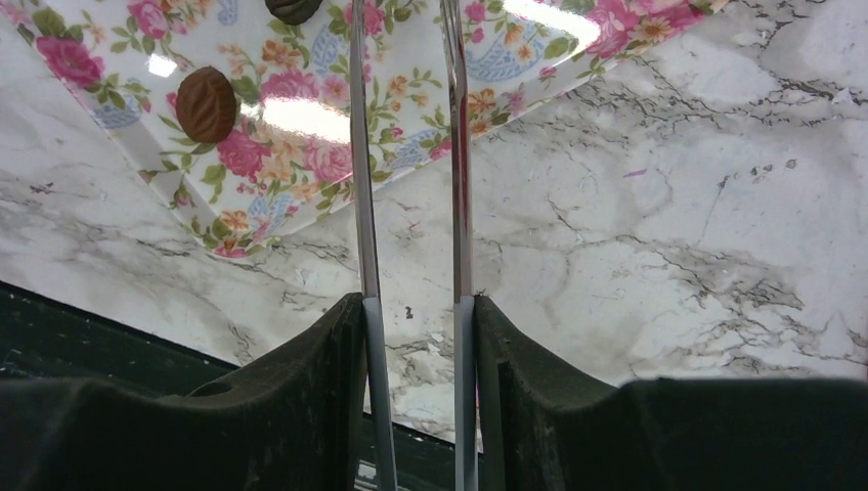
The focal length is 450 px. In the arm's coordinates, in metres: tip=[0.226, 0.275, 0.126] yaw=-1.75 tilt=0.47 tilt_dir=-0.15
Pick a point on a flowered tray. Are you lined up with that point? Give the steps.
Flowered tray: pixel (245, 188)
Spot straight below the gripper: (431, 204)
Error right in the picture ≈ -0.102 m
Error up in the picture ≈ 0.012 m
Picture right, in the arm's axes = (cos(yaw), sin(yaw)) = (cos(-1.75), sin(-1.75)) = (-0.178, -0.984)
Picture up, in the arm's axes = (-sin(yaw), cos(yaw)) = (0.984, -0.178)
Move = error right × picture right + error up × picture up = -0.102 × (-0.178, -0.984) + 0.012 × (0.984, -0.178) = (0.030, 0.098) m
Goal = tip + move = (0.226, 0.275) + (0.030, 0.098) = (0.256, 0.373) m
Distance to move = √(0.030² + 0.098²) = 0.102 m
Lined up (within 0.02 m)? 0.102 ≥ 0.02, so no
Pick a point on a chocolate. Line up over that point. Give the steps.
Chocolate: pixel (206, 107)
Spot straight below the gripper: (431, 204)
Error right in the picture ≈ -0.105 m
Error up in the picture ≈ 0.056 m
Picture right, in the arm's axes = (cos(yaw), sin(yaw)) = (cos(-1.75), sin(-1.75)) = (-0.178, -0.984)
Picture up, in the arm's axes = (-sin(yaw), cos(yaw)) = (0.984, -0.178)
Move = error right × picture right + error up × picture up = -0.105 × (-0.178, -0.984) + 0.056 × (0.984, -0.178) = (0.074, 0.093) m
Goal = tip + move = (0.226, 0.275) + (0.074, 0.093) = (0.300, 0.368) m
Distance to move = √(0.074² + 0.093²) = 0.119 m
Lined up already (within 0.02 m)? 0.119 ≥ 0.02, so no
